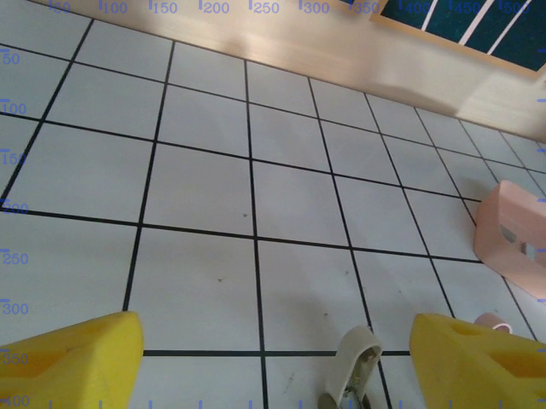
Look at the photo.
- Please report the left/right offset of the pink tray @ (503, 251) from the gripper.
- About 9.9 in to the right, I think.
